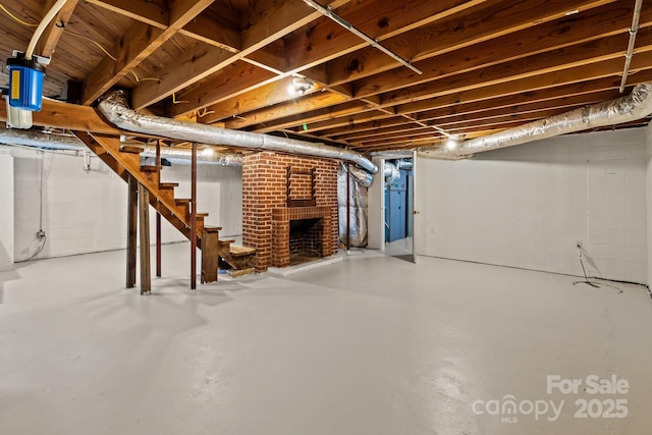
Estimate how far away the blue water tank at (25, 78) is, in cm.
161.6
